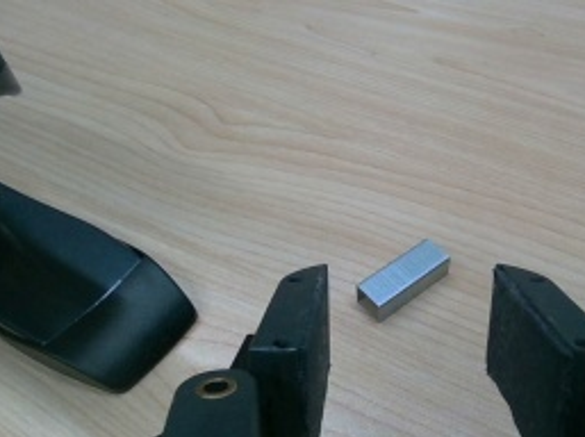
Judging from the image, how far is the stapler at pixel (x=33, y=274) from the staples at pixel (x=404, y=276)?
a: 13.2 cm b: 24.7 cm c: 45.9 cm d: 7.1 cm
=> a
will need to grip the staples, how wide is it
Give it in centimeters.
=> 1.5 cm
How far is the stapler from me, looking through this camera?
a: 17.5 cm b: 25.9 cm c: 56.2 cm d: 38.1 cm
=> a
